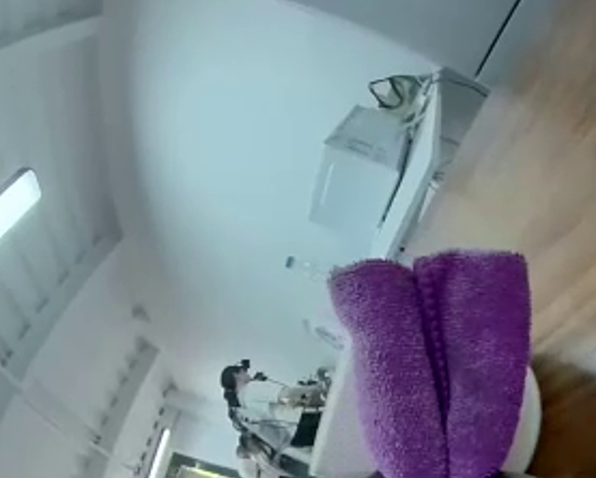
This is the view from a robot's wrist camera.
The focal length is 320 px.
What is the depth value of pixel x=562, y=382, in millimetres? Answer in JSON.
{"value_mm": 101}

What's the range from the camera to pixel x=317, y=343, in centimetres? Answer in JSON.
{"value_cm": 308.9}

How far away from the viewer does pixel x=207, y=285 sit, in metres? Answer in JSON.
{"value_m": 3.132}

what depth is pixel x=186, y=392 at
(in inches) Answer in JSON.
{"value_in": 199.4}

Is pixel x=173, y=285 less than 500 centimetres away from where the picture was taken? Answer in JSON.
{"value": true}

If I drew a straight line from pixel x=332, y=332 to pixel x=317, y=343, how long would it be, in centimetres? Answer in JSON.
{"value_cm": 35.2}

